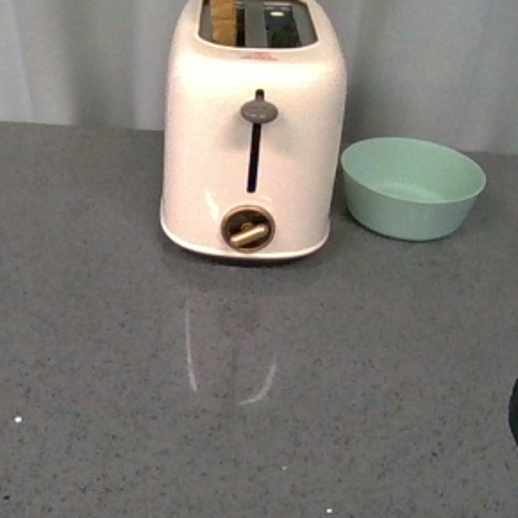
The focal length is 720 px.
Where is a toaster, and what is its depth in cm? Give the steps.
Location: (256, 109)
Edge pixels: (167, 120), (340, 129)
Span in pixels = √((340 − 167)² + (129 − 120)²) = 173 px
Actual span ≈ 12.3 cm
Distance = focal length × actual span ÷ span in pixels = 720 × 12.3 ÷ 173 = 51.2 cm
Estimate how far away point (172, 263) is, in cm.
56.6
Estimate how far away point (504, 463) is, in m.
0.399
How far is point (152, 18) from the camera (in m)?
0.707
